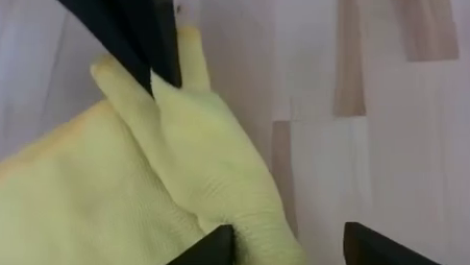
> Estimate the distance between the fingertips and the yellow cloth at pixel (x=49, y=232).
The yellow cloth at pixel (x=49, y=232) is located 12.1 cm from the end effector's fingertips.
